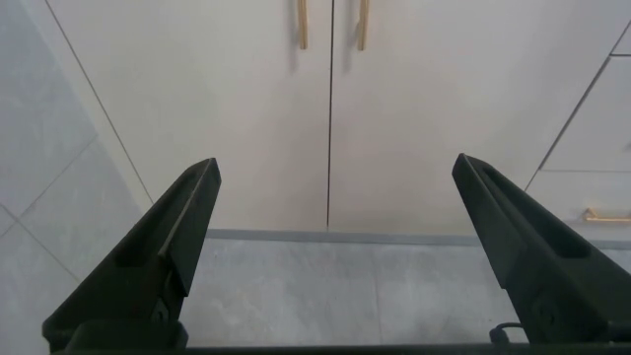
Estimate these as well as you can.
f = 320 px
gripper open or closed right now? open
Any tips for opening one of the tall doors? Grip its vertical handle and pull gently, leaving room for the door to swing.
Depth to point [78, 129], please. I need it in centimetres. It's about 55.6 centimeters away.
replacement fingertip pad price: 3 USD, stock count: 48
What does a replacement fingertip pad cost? A replacement fingertip pad costs 3 USD.
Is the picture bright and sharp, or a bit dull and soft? It's a bit dull and soft, with flat, greyish light.
